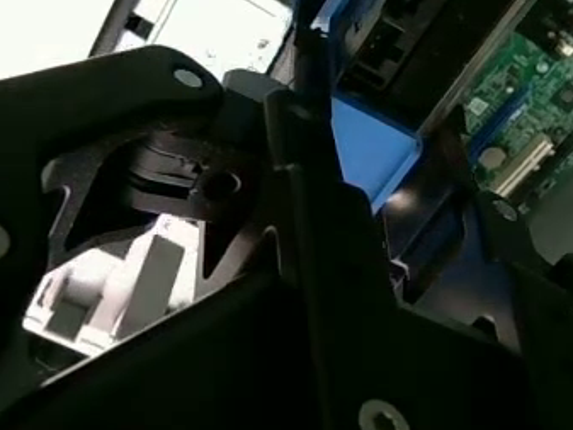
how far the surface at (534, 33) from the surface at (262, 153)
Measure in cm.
41.1 centimetres
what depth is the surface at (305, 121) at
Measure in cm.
10.9 centimetres
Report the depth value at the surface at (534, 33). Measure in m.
0.458 metres
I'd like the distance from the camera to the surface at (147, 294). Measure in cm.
55.0 centimetres
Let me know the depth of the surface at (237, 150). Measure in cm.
10.5 centimetres
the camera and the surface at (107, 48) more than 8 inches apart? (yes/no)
Yes
